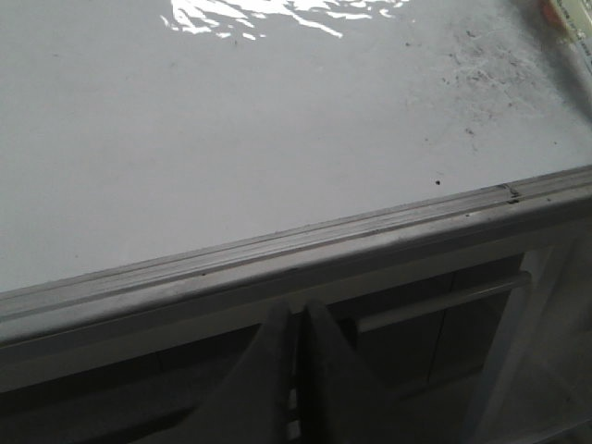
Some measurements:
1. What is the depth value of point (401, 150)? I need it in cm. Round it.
around 23 centimetres
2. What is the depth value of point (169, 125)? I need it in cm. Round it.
around 20 centimetres
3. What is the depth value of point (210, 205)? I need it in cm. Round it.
around 20 centimetres
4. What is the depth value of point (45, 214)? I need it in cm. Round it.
around 19 centimetres
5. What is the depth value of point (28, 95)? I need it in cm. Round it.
around 19 centimetres
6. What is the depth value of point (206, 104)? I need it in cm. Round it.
around 21 centimetres
